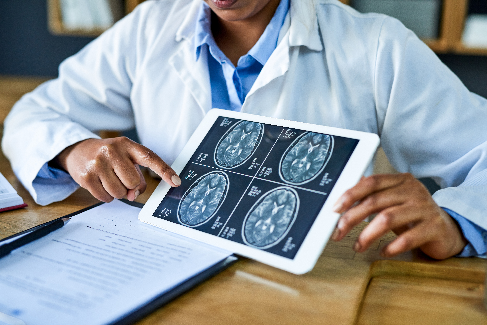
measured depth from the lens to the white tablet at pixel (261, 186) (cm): 68
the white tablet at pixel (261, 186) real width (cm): 18
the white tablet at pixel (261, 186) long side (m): 0.27
